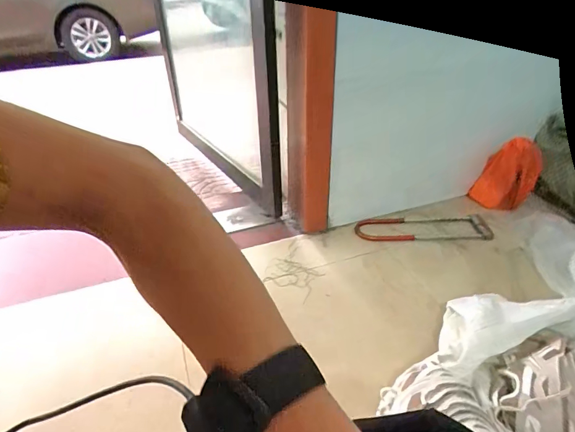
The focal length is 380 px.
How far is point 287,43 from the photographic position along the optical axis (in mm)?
868

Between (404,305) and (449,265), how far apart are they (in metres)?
0.265

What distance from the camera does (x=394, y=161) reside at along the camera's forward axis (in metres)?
1.232

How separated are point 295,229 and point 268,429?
1048 millimetres

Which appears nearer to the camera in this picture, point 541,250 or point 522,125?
point 541,250

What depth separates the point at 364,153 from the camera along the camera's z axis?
46.57 inches

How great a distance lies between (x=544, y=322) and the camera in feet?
2.281

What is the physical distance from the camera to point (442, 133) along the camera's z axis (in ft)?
3.908

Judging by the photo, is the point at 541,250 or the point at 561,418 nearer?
the point at 561,418

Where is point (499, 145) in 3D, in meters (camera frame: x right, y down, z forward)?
(0.681, -0.227, 1.212)

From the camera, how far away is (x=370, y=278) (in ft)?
3.237

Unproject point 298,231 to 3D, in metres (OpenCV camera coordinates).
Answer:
(0.035, 0.048, 1.158)

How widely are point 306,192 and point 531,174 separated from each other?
2.262ft

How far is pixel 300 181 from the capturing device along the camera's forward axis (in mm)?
1239

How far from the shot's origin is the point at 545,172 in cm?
110.4

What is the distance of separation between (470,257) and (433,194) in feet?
0.964

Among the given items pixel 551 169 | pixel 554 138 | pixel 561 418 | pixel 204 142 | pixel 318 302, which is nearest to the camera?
pixel 561 418

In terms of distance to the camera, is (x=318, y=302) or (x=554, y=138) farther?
(x=554, y=138)

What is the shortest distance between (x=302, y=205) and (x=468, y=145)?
22.84 inches

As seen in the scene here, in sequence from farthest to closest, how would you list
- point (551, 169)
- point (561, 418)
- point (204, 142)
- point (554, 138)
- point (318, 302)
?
point (204, 142), point (554, 138), point (551, 169), point (318, 302), point (561, 418)

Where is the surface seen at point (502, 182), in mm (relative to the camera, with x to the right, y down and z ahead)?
(685, -105, 1204)

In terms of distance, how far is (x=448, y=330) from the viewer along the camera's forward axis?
80.2 cm

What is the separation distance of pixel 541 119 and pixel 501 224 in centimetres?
37.7
